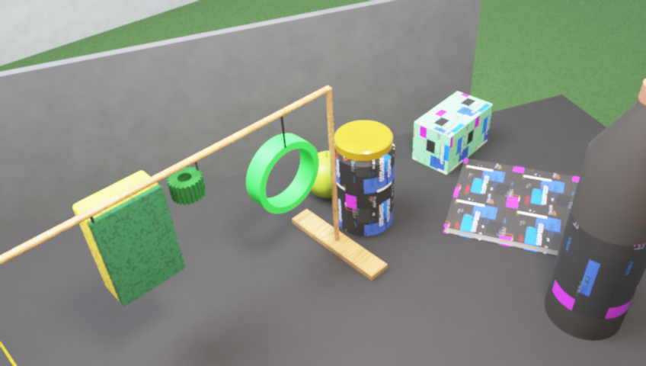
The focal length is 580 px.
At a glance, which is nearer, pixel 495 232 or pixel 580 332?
pixel 580 332

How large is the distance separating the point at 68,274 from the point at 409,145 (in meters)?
0.57

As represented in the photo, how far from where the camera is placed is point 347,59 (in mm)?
1269

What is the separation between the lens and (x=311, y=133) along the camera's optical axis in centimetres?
135.4

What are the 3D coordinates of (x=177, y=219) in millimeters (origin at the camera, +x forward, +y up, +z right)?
(876, -56, -220)

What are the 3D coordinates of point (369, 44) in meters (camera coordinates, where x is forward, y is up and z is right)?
(1.265, 0.301, 0.102)

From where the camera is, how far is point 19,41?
9.709 ft

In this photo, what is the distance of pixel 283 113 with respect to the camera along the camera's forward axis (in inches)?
24.38

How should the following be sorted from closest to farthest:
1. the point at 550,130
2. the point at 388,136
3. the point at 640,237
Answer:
the point at 640,237 < the point at 388,136 < the point at 550,130

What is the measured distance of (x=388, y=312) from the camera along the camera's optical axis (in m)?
0.72

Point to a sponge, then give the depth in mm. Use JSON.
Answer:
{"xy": [132, 239], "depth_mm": 556}

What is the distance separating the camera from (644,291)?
72.3 centimetres

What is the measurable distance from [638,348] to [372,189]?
0.36 metres

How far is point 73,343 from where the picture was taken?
2.329 feet

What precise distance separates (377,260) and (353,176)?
4.63 inches

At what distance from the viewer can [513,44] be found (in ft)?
9.26

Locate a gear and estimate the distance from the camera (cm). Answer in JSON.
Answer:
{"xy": [187, 186], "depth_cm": 55.6}

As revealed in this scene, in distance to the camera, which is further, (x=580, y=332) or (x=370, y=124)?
(x=370, y=124)

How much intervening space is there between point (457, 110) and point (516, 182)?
0.483 feet
